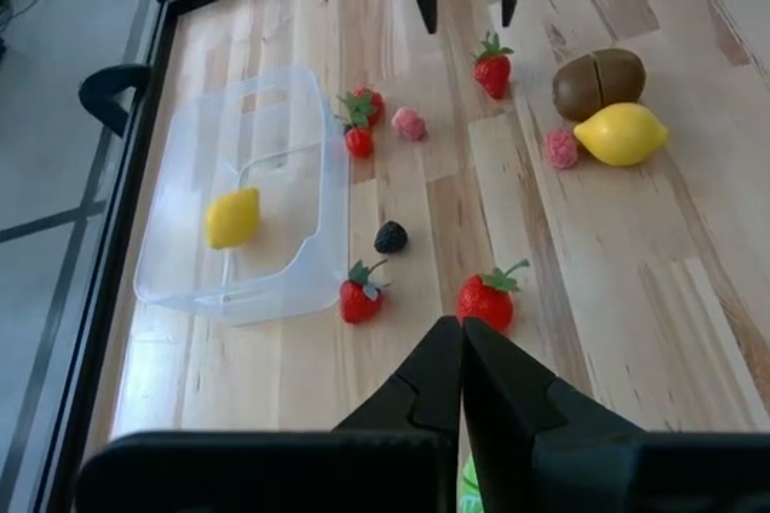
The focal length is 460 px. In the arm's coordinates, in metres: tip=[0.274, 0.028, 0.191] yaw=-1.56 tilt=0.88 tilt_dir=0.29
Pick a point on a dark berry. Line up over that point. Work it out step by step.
Dark berry: pixel (391, 240)
Spot straight below the gripper: (546, 437)
Gap right in the picture: about -0.096 m
Gap up in the picture: about 0.142 m
Picture right, in the arm's axes = (cos(yaw), sin(yaw)) = (cos(-1.56), sin(-1.56)) = (0.011, -1.000)
Picture up, in the arm's axes = (-sin(yaw), cos(yaw)) = (1.000, 0.011)
Move = gap right * picture right + gap up * picture up = -0.096 * (0.011, -1.000) + 0.142 * (1.000, 0.011) = (0.141, 0.098) m
Goal = tip + move = (0.274, 0.028) + (0.141, 0.098) = (0.415, 0.126) m
Length of the move = sqrt(0.141^2 + 0.098^2) = 0.172 m
Lined up already (within 0.02 m)? 0.172 >= 0.02, so no
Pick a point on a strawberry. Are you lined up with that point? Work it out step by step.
Strawberry: pixel (494, 63)
Spot straight below the gripper: (546, 437)
Gap right in the picture: about -0.006 m
Gap up in the picture: about 0.288 m
Picture right, in the arm's axes = (cos(yaw), sin(yaw)) = (cos(-1.56), sin(-1.56)) = (0.011, -1.000)
Picture up, in the arm's axes = (-sin(yaw), cos(yaw)) = (1.000, 0.011)
Move = gap right * picture right + gap up * picture up = -0.006 * (0.011, -1.000) + 0.288 * (1.000, 0.011) = (0.288, 0.009) m
Goal = tip + move = (0.274, 0.028) + (0.288, 0.009) = (0.562, 0.037) m
Length of the move = sqrt(0.288^2 + 0.009^2) = 0.288 m
Lined up (within 0.02 m)? 0.288 >= 0.02, so no
